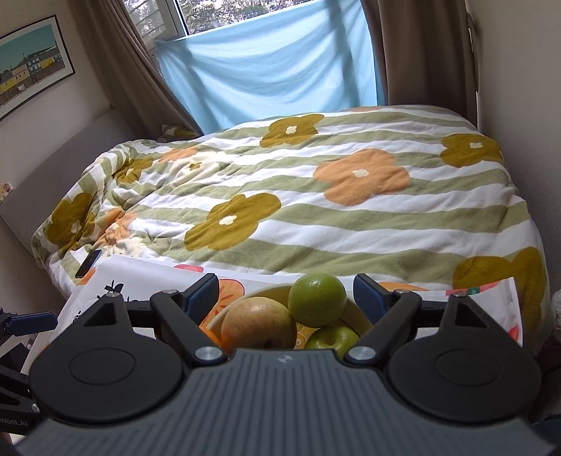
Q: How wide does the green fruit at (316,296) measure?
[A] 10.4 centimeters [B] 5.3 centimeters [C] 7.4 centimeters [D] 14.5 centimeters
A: B
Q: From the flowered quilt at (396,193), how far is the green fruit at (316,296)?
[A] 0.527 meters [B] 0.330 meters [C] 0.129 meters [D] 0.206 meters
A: A
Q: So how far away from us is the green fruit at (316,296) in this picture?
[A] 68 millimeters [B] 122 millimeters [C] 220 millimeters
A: C
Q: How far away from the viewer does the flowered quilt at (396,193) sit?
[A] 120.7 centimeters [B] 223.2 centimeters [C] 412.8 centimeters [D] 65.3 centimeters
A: D
